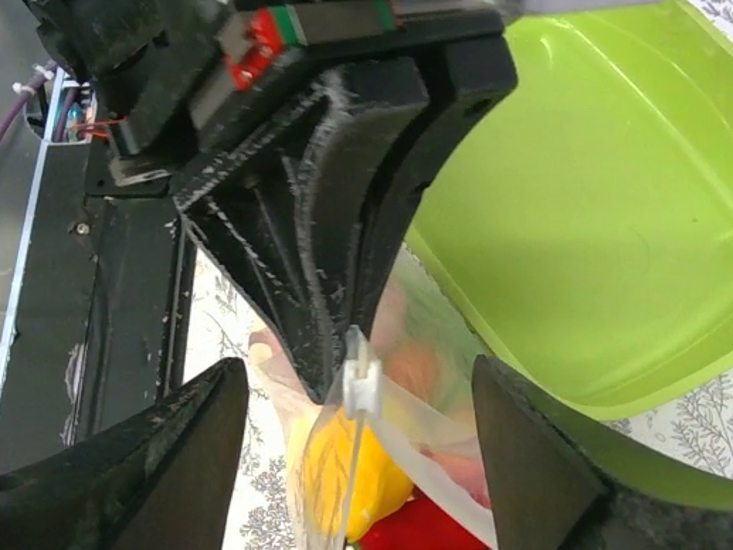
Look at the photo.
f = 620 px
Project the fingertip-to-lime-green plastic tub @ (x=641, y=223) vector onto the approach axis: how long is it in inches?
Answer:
10.7 inches
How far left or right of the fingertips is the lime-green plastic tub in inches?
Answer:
right: 8.8 inches
